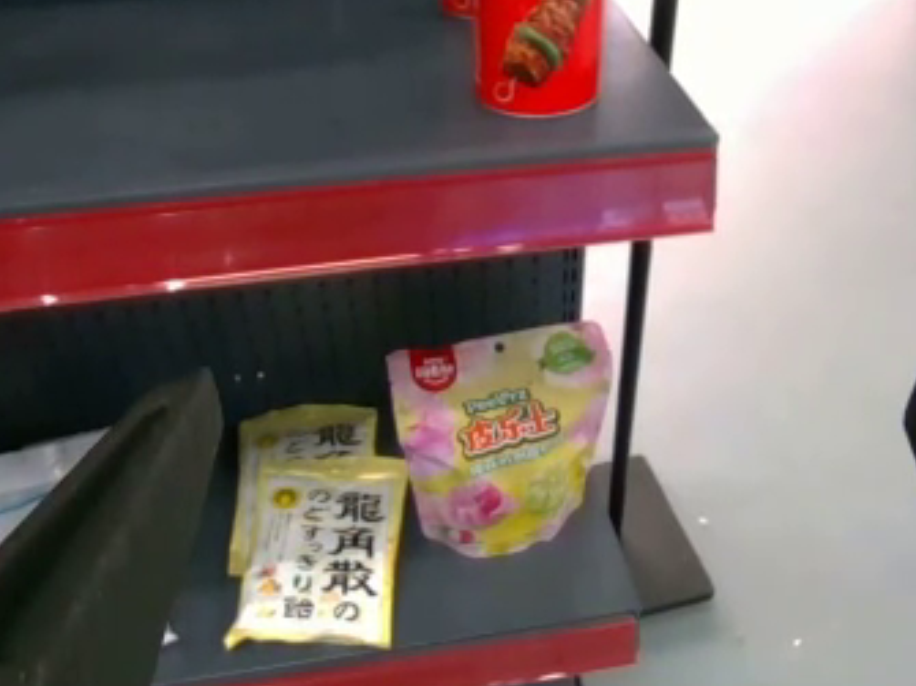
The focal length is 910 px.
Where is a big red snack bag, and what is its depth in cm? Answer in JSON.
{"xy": [501, 394], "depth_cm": 70.9}
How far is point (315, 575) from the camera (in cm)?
76.5
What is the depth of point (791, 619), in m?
1.440
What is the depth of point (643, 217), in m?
0.457
